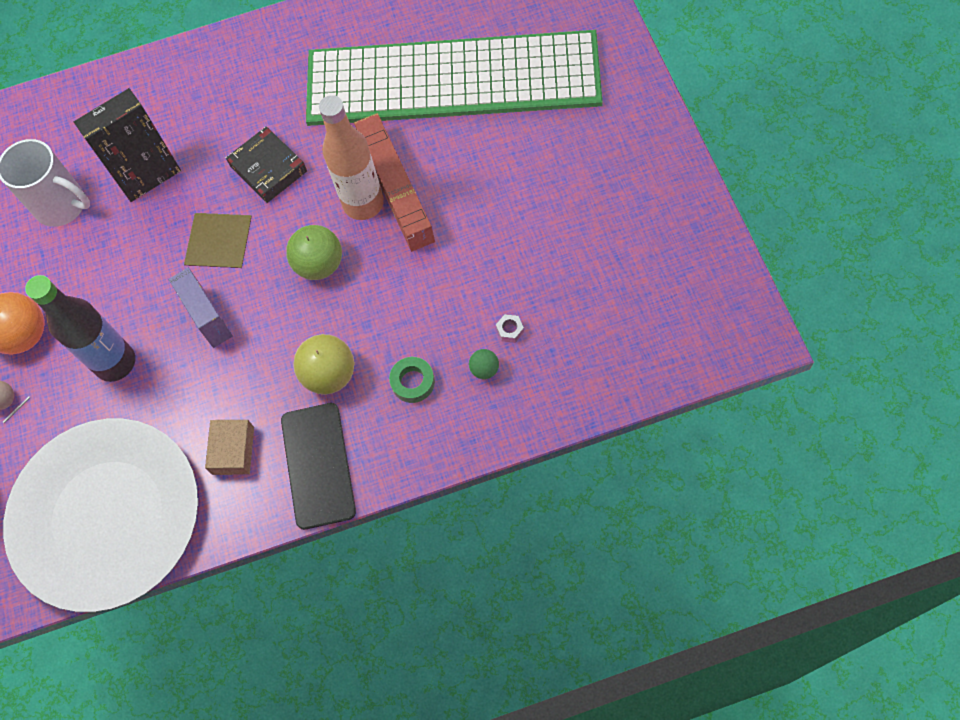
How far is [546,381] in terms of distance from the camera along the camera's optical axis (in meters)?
1.419

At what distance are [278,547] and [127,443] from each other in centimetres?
24.8

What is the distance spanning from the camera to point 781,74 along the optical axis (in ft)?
8.854

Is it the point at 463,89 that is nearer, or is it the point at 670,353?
the point at 670,353

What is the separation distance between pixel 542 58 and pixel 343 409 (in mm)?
603

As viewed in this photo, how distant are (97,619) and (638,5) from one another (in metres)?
1.983

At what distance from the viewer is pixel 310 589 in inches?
90.31

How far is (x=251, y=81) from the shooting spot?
1635mm

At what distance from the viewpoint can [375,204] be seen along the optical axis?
1.511 m

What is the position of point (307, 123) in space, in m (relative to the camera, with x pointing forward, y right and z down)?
(1.590, -0.254, -0.348)

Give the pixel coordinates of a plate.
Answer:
(100, 515)

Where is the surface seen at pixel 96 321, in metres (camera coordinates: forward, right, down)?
(1.349, -0.478, -0.048)

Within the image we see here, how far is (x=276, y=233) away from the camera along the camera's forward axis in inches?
60.32

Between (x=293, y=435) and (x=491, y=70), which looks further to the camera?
(x=491, y=70)

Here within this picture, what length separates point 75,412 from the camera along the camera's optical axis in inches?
57.07

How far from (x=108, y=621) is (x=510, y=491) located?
2.948 ft

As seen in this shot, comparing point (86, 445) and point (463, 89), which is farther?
point (463, 89)

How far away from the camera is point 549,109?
1575mm
